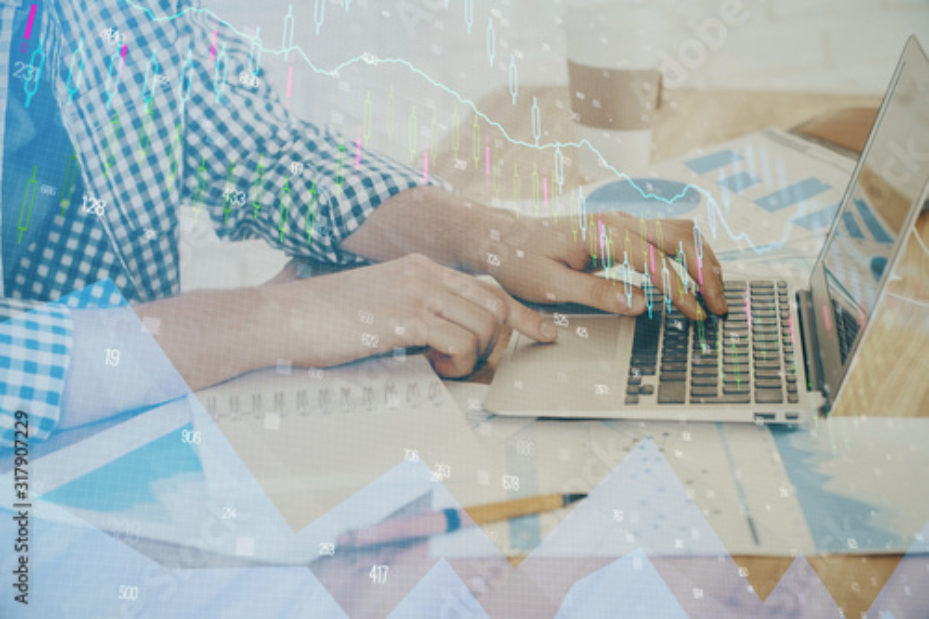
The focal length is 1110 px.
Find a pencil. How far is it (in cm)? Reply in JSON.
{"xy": [452, 519], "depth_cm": 67.7}
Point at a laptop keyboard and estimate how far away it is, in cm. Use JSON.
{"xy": [716, 352], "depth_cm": 71.6}
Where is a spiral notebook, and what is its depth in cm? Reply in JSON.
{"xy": [337, 432], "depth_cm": 67.8}
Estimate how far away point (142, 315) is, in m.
0.683
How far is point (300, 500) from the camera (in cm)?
66.3
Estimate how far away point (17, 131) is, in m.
0.702
